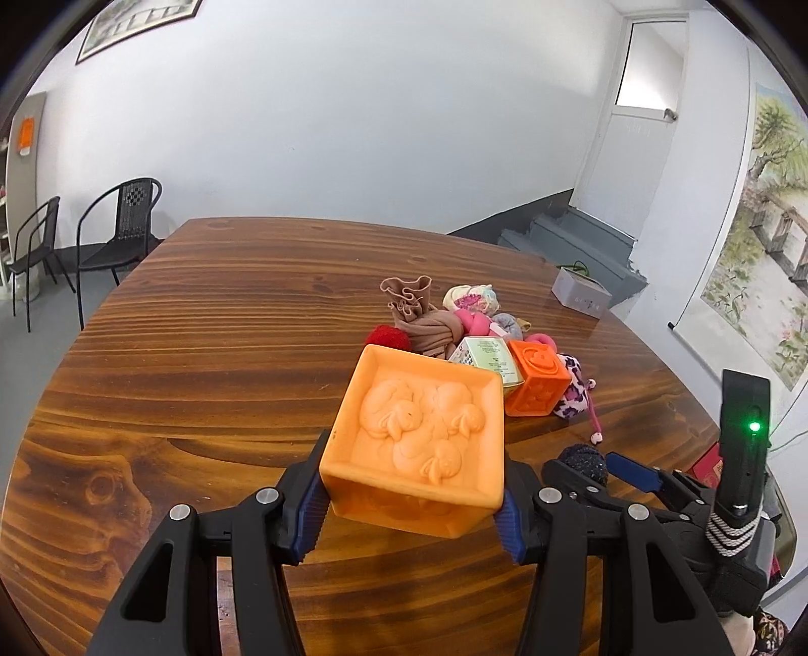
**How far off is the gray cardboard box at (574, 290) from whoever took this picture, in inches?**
21.2 in

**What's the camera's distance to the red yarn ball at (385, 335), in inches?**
10.7 in

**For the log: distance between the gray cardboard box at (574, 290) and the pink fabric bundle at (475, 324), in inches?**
14.2 in

